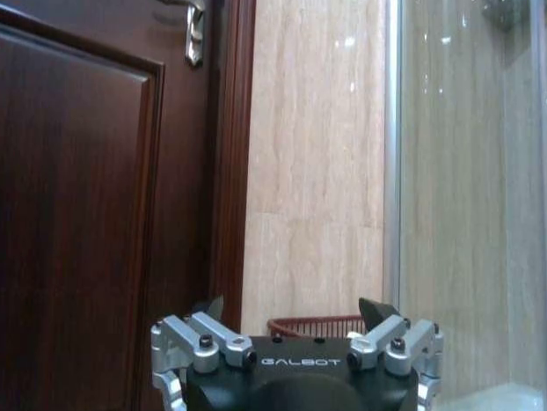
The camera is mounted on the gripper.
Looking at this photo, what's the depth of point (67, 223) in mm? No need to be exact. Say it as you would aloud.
five hundred seventy-one millimetres
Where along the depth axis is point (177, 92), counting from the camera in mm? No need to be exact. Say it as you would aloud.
six hundred eighty-six millimetres
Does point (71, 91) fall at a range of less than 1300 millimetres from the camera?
yep
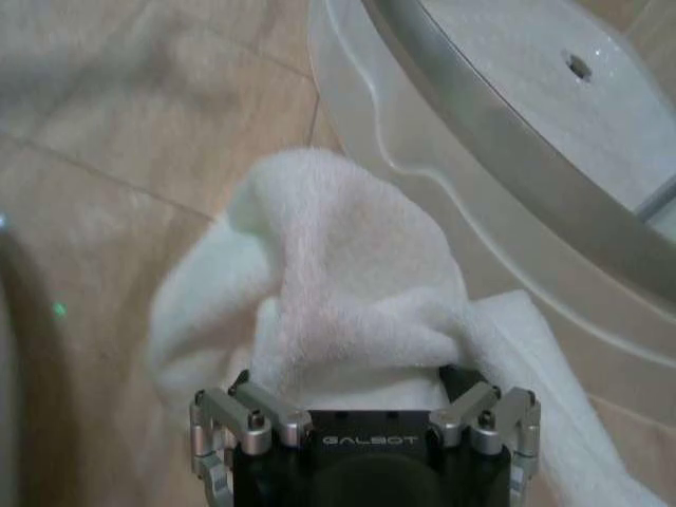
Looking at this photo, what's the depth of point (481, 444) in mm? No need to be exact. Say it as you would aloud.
one hundred twenty millimetres
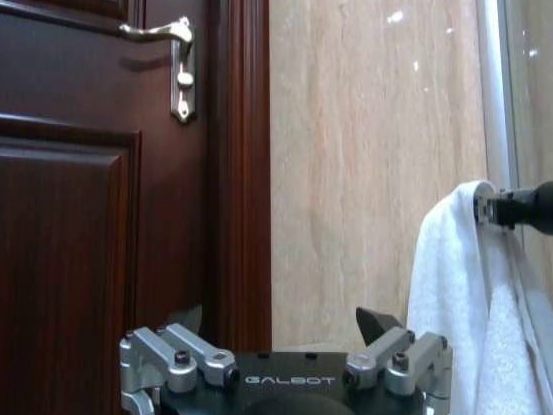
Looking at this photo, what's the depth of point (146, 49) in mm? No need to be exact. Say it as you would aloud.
five hundred forty-four millimetres
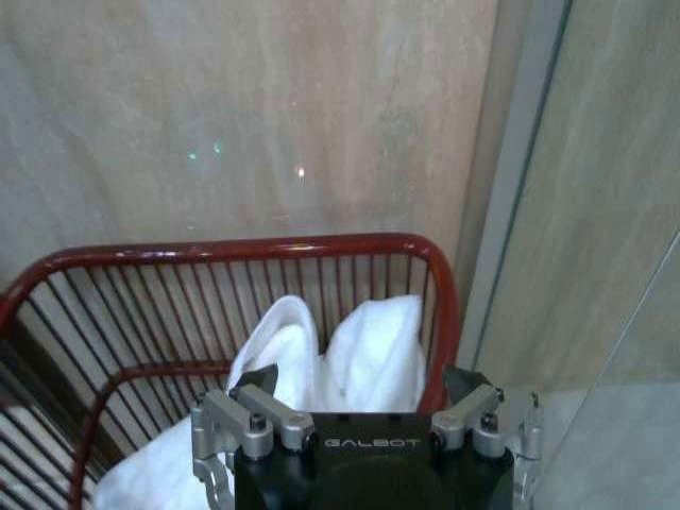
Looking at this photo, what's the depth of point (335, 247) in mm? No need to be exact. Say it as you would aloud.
three hundred six millimetres
